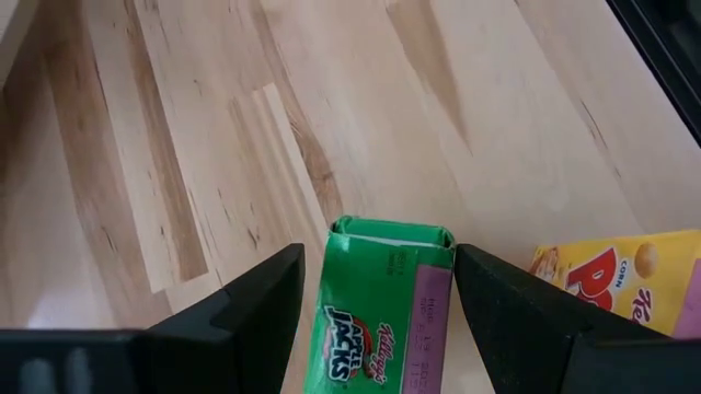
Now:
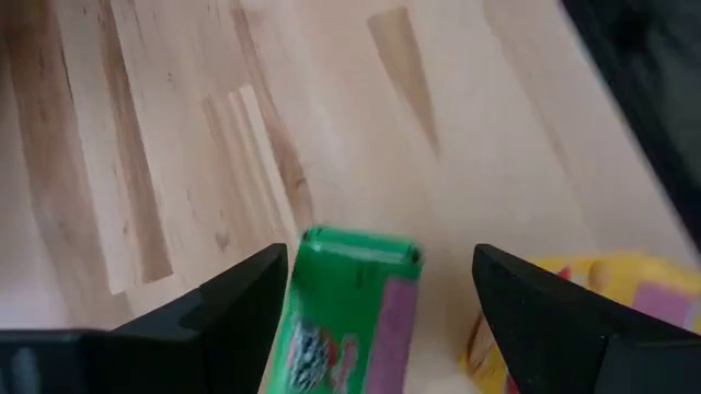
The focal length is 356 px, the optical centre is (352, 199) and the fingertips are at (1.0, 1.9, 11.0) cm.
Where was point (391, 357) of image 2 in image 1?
[428, 345]
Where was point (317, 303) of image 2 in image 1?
[350, 293]
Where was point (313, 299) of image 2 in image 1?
[346, 288]
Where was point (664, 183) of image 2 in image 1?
out of view
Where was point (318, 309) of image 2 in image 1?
[352, 298]
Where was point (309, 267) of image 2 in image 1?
[340, 257]
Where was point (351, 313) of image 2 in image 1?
[384, 301]
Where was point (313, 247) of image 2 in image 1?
[343, 238]
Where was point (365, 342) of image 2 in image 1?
[400, 330]
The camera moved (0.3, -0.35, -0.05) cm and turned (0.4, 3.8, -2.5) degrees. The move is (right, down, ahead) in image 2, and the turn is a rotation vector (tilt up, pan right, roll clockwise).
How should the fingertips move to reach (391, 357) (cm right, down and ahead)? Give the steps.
In image 1: (428, 345)
Lens distortion: small
Corrected for the turn = (428, 345) rotated by (-0.4, -3.8, 2.5) degrees = (397, 349)
Parallax in y = 349 − 357 = -8 px, too small to triangulate
Depth ≈ 9.9 cm
Right of the camera = (x − centre x) × depth / focal length = (391 − 352) × 9.9 / 356 = 1.1 cm
Down from the camera = (y − centre y) × depth / focal length = (357 − 199) × 9.9 / 356 = 4.4 cm
From the fingertips = (right, down, depth) − fingertips = (1.1, 4.4, 9.9) − (1.0, 1.9, 11.0) = (0.1, 2.5, -1.1) cm
Is that point where the fingertips would close? no
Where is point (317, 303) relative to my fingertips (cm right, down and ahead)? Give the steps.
In image 1: (350, 293)
Lens distortion: small
Corrected for the turn = (350, 293) rotated by (-0.4, -3.8, 2.5) degrees = (322, 295)
Parallax in y = 295 − 303 = -8 px, too small to triangulate
Depth ≈ 9.8 cm
Right of the camera = (x − centre x) × depth / focal length = (317 − 352) × 9.8 / 356 = -1.0 cm
Down from the camera = (y − centre y) × depth / focal length = (303 − 199) × 9.8 / 356 = 2.9 cm
From the fingertips = (right, down, depth) − fingertips = (-1.0, 2.9, 9.8) − (1.0, 1.9, 11.0) = (-2.0, 1.0, -1.2) cm
Is that point where the fingertips would close? yes
